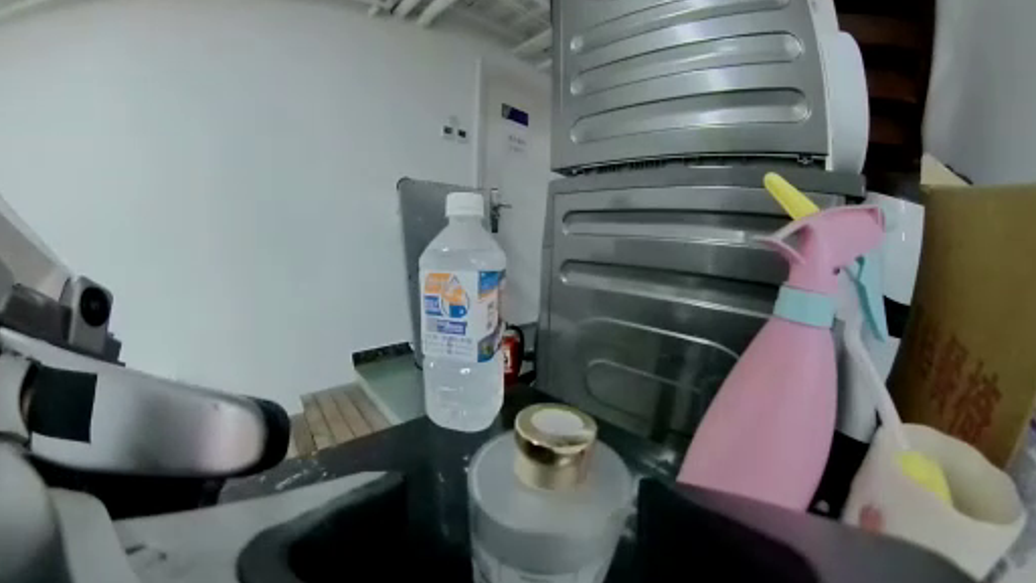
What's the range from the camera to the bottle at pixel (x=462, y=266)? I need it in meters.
roughly 0.23 m
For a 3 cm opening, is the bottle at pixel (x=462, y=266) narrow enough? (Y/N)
N
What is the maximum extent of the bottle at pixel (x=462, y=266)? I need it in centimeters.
roughly 20 cm
